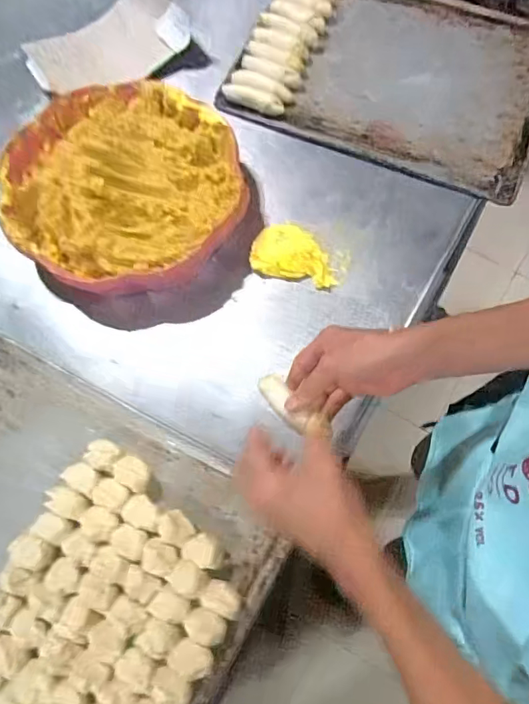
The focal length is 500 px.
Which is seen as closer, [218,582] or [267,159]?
[218,582]

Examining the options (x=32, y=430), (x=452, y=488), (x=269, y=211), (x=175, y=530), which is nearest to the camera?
(x=452, y=488)

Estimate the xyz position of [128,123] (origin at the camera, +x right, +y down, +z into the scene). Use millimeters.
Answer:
(-168, -287, 696)

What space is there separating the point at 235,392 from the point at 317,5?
616mm

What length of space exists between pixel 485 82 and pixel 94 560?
2.700 ft

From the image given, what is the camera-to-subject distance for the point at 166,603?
51.0 cm

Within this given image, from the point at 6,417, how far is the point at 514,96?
2.647 feet

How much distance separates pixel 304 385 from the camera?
463 mm

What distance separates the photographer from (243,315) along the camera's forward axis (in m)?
0.654

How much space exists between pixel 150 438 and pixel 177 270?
0.203m

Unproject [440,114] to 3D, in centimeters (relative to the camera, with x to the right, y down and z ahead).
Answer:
(26.1, -34.4, 73.1)

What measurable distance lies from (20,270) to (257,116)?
1.279ft

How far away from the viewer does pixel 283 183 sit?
2.350ft

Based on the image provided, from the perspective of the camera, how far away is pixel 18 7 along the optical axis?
0.889m

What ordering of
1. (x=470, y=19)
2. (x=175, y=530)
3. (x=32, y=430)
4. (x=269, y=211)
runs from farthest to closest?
(x=470, y=19) → (x=269, y=211) → (x=32, y=430) → (x=175, y=530)

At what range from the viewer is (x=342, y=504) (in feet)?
1.274

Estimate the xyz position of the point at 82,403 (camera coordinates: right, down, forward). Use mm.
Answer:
(-212, 66, 629)

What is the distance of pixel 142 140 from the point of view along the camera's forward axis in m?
0.698

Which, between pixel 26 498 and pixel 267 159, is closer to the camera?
pixel 26 498

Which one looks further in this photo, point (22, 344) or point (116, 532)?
point (22, 344)

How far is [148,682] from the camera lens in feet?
1.581

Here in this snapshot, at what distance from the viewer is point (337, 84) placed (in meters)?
0.774

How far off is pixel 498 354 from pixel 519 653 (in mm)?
235
